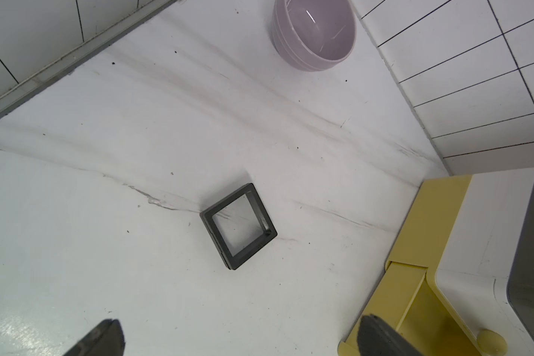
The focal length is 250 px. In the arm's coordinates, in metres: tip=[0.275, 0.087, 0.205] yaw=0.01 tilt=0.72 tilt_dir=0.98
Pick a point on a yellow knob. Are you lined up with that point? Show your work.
Yellow knob: at (491, 341)
Spot straight below the gripper: (152, 255)
Gap right in the picture ≈ 0.403 m
Gap up in the picture ≈ -0.114 m
Picture right, in the arm's axes = (cos(yaw), sin(yaw)) = (cos(0.01), sin(0.01)) = (1.000, 0.010)
Picture up, in the arm's axes = (-sin(yaw), cos(yaw)) = (-0.010, 1.000)
Move = gap right × picture right + gap up × picture up = 0.403 × (1.000, 0.010) + (-0.114) × (-0.010, 1.000) = (0.404, -0.110) m
Goal = tip + move = (0.275, 0.087) + (0.404, -0.110) = (0.679, -0.023) m
Distance to move = √(0.404² + (-0.110)²) = 0.419 m
Lined up (within 0.02 m)? 0.419 ≥ 0.02, so no
